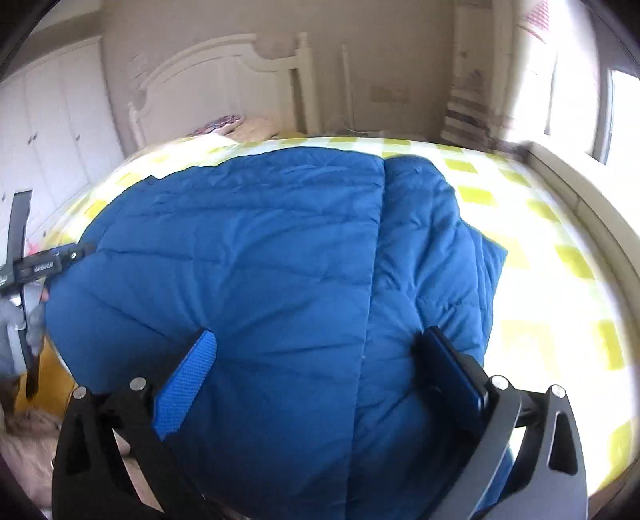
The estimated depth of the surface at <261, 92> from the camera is 1.020 m.
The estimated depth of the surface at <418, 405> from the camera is 0.090 m.
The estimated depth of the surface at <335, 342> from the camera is 0.115 m.
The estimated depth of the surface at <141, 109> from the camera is 1.191 m.
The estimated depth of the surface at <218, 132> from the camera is 0.931 m.
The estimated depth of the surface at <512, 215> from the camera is 0.231 m.
